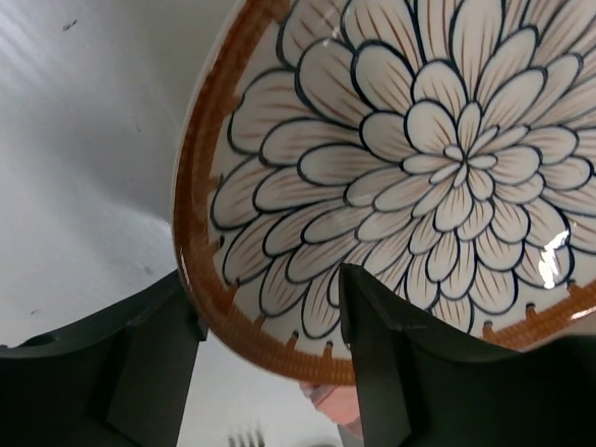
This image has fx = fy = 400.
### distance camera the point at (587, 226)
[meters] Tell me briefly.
In this image, the depth of the point at (587, 226) is roughly 0.176 meters.

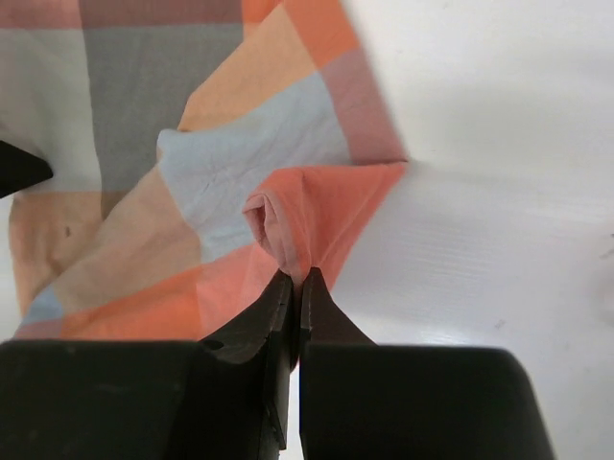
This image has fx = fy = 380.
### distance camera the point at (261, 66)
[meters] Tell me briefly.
In this image, the depth of the point at (261, 66) is roughly 0.232 meters.

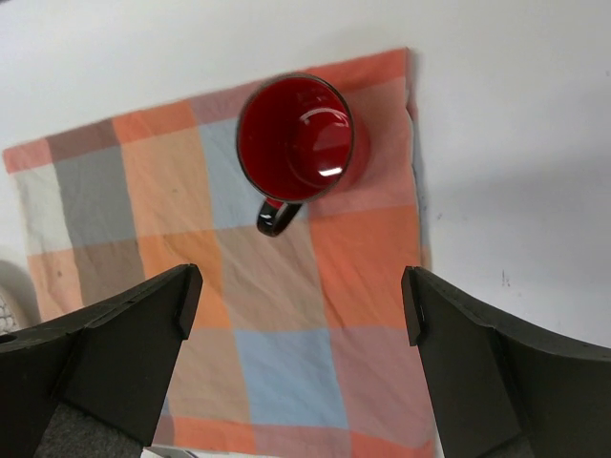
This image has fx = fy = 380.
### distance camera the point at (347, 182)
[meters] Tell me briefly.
In this image, the depth of the point at (347, 182) is roughly 0.307 meters.

